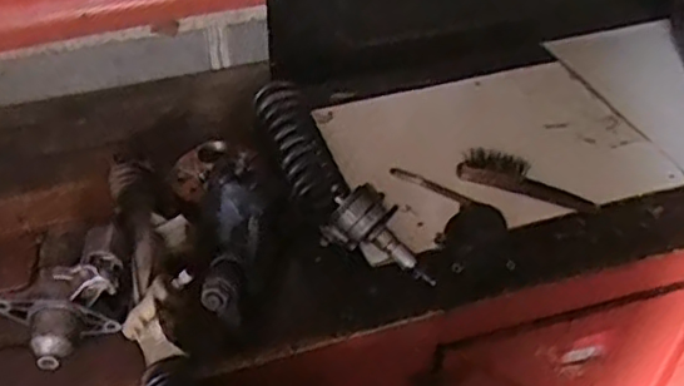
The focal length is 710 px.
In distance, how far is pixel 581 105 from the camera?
1.216 metres

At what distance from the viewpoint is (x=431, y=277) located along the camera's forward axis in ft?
3.084

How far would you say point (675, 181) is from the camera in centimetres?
105.6

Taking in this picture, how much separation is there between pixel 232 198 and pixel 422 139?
41.3 centimetres

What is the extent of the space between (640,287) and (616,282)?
0.037 m

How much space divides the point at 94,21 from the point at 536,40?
805 millimetres

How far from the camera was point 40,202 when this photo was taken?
100.8 cm

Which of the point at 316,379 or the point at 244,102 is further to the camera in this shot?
the point at 244,102

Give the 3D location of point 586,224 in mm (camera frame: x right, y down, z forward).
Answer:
(341, 44, 987)

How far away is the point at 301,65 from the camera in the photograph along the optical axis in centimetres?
118.9

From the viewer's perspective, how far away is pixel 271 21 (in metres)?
1.141

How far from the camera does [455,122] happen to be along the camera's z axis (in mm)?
1216

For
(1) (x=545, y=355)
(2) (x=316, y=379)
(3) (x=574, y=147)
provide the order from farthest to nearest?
(3) (x=574, y=147)
(1) (x=545, y=355)
(2) (x=316, y=379)

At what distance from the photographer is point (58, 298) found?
82.8cm

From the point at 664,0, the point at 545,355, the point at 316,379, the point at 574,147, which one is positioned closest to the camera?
the point at 316,379

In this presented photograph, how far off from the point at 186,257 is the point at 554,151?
0.624 metres

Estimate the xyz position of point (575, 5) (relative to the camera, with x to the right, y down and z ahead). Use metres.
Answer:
(0.470, -0.377, 1.426)

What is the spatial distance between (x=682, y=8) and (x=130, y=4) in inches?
37.06

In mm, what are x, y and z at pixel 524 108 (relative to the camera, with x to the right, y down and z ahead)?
(312, -145, 1212)

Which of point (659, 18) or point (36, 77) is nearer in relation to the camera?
point (36, 77)

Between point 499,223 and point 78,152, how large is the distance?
66.5 cm

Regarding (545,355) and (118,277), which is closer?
(118,277)

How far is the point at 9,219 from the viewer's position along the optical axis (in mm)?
1005
